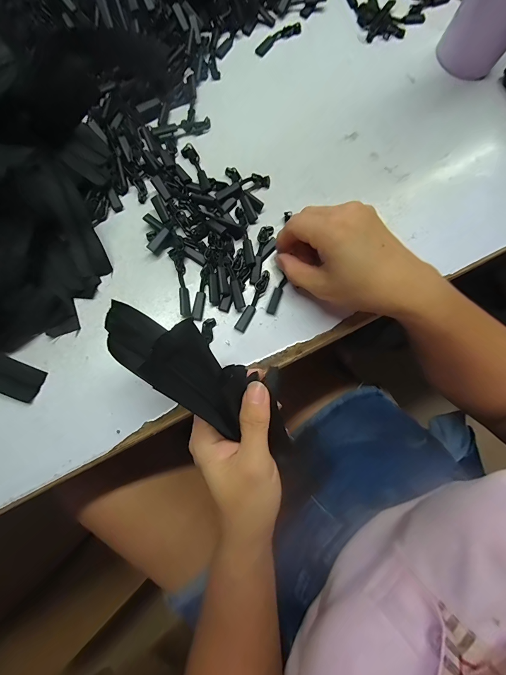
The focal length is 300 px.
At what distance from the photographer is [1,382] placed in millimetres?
231

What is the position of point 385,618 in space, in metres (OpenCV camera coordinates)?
(0.079, 0.166, 0.178)

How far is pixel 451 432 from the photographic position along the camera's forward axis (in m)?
0.34

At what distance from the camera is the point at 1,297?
221 millimetres

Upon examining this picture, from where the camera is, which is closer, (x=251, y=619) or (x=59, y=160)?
(x=251, y=619)

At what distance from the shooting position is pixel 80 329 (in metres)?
0.25

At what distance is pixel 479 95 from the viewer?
0.32 m

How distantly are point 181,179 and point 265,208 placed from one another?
0.263 feet

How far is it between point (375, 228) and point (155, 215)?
184 millimetres

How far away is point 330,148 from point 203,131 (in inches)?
4.99

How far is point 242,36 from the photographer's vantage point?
31.8 cm

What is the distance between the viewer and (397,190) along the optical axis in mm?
291

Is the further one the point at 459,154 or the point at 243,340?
the point at 459,154

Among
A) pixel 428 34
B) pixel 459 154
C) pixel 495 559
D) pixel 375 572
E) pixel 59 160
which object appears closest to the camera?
pixel 495 559

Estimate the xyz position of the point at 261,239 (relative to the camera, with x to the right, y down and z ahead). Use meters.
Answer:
(0.007, -0.087, 0.267)

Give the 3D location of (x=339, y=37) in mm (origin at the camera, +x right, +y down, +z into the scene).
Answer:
(94, -325, 326)

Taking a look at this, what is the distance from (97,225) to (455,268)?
1.077 feet

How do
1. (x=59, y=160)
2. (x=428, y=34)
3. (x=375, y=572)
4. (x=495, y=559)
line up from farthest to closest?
(x=428, y=34), (x=59, y=160), (x=375, y=572), (x=495, y=559)

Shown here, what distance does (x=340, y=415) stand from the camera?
15.28 inches

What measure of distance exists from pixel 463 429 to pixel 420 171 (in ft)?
0.93

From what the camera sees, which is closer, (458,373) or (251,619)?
(251,619)

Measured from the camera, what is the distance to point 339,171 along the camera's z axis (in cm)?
29.1

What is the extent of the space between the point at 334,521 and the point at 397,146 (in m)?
0.38
